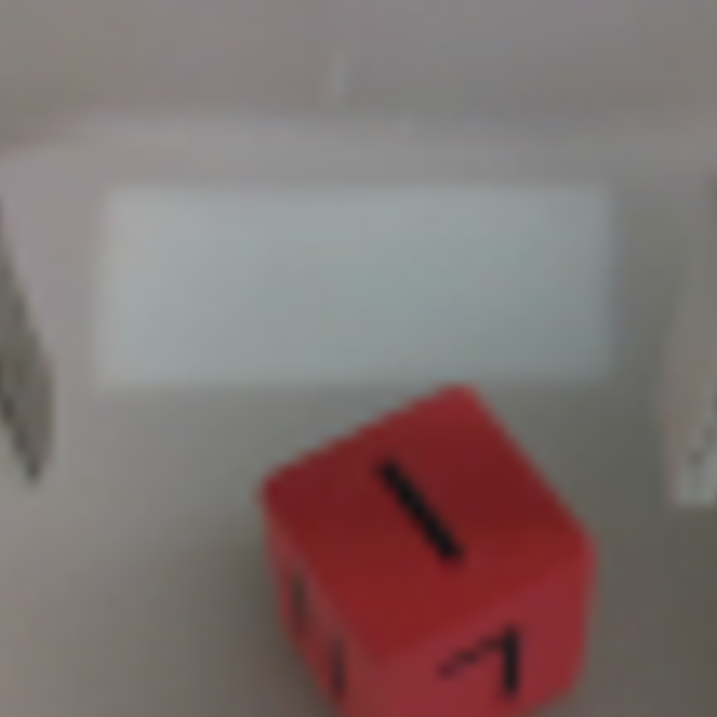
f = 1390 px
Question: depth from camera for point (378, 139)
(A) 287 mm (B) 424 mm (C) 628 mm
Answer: (A) 287 mm

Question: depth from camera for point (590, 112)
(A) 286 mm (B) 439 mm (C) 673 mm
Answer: (A) 286 mm

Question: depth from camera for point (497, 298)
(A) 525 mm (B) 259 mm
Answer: (B) 259 mm

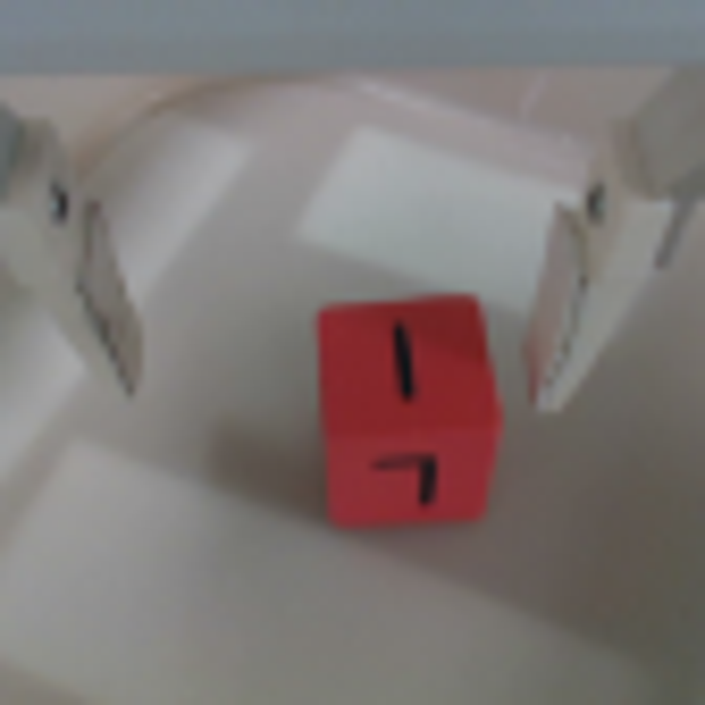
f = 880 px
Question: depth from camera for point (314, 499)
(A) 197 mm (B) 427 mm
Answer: (A) 197 mm

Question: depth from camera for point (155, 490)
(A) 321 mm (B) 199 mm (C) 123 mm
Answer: (B) 199 mm

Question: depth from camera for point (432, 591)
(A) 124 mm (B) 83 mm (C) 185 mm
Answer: (C) 185 mm

